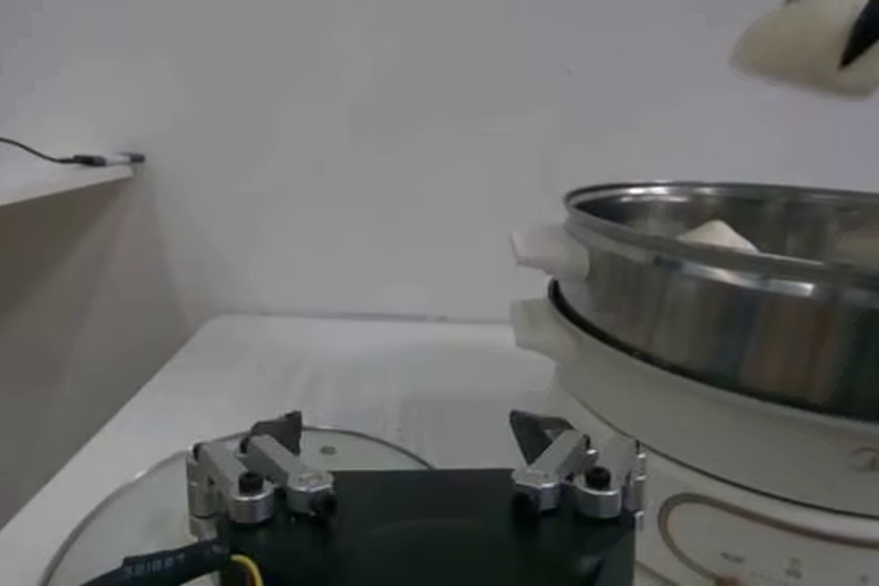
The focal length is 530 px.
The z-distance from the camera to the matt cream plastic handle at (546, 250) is 34 centimeters.
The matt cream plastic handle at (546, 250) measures 5 centimeters across.
